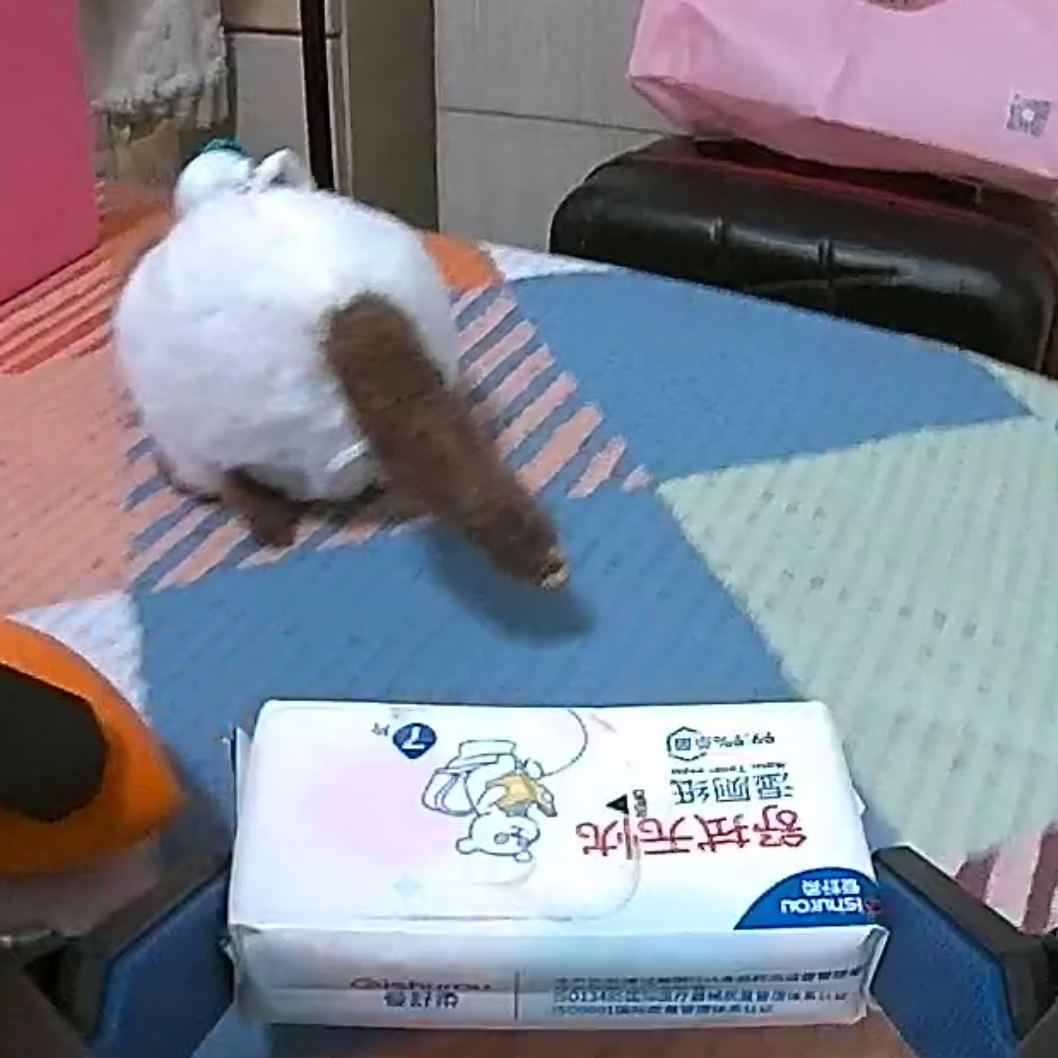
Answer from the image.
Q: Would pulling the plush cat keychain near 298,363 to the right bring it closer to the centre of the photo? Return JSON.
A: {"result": "yes"}
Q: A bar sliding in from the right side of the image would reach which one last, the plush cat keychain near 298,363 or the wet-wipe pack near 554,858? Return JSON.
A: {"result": "the plush cat keychain"}
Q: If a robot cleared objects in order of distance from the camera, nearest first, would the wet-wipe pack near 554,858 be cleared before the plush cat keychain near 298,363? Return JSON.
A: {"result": "yes"}
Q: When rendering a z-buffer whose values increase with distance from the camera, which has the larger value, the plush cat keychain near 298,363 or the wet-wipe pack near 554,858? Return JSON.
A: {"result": "the plush cat keychain"}
